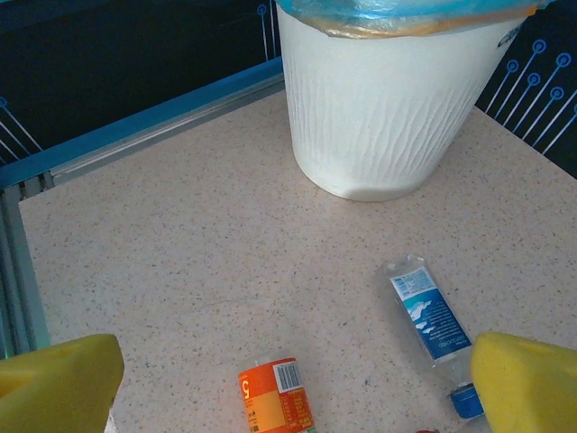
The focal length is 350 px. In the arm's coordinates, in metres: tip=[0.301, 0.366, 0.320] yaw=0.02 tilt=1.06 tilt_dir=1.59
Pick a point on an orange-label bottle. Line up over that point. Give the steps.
Orange-label bottle: at (276, 406)
Going straight down, the gripper lands at: (296, 425)
Error right in the picture ≈ -0.017 m
Error up in the picture ≈ 0.014 m
Picture right, in the arm's axes = (cos(yaw), sin(yaw)) = (cos(0.02), sin(0.02)) = (1.000, 0.020)
Picture up, in the arm's axes = (-sin(yaw), cos(yaw)) = (-0.020, 1.000)
Move = error right · picture right + error up · picture up = -0.017 · (1.000, 0.020) + 0.014 · (-0.020, 1.000) = (-0.017, 0.014) m
New position = tip + move = (0.301, 0.366) + (-0.017, 0.014) = (0.284, 0.380) m
Length of the move = √((-0.017)² + 0.014²) = 0.022 m
Lined up before moving (within 0.02 m)? 0.022 ≥ 0.02, so no
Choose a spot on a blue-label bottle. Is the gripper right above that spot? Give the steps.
Blue-label bottle: at (431, 317)
Going straight down, the gripper lands at: (296, 425)
Error right in the picture ≈ 0.135 m
Error up in the picture ≈ 0.092 m
Picture right, in the arm's axes = (cos(yaw), sin(yaw)) = (cos(0.02), sin(0.02)) = (1.000, 0.020)
Picture up, in the arm's axes = (-sin(yaw), cos(yaw)) = (-0.020, 1.000)
Move = error right · picture right + error up · picture up = 0.135 · (1.000, 0.020) + 0.092 · (-0.020, 1.000) = (0.133, 0.095) m
New position = tip + move = (0.301, 0.366) + (0.133, 0.095) = (0.434, 0.461) m
Length of the move = √(0.133² + 0.095²) = 0.163 m
Lined up (within 0.02 m)? 0.163 ≥ 0.02, so no
